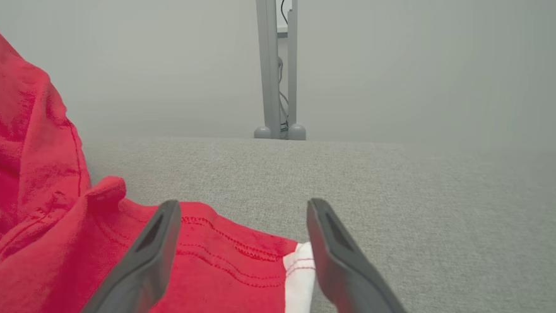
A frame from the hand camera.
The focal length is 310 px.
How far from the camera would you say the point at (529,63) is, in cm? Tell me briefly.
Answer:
Looks like 56.7 cm.
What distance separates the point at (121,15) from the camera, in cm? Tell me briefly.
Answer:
The camera is 58.2 cm from the point at (121,15).
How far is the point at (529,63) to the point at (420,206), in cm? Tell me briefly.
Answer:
Looks like 46.8 cm.
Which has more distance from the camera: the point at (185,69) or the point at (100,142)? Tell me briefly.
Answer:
The point at (185,69), it's more distant.
